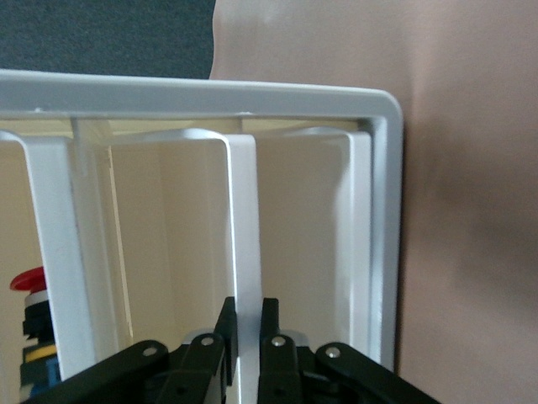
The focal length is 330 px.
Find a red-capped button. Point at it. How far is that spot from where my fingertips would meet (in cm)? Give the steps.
Where the fingertips would meet: at (251, 328), depth ≈ 16.4 cm
Red-capped button: at (30, 281), depth ≈ 15.8 cm
Forward = object depth - fingertip depth = 15.8 - 16.4 = -0.6 cm
Right of the fingertips ≈ -10.7 cm
Down from the fingertips ≈ -2.5 cm
Total distance = √(forward² + right² + down²) = √((-0.6)² + (-10.7)² + (-2.5)²) = 11.0 cm
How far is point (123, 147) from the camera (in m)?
0.23
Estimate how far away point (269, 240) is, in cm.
28.4
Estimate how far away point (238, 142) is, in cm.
12.9
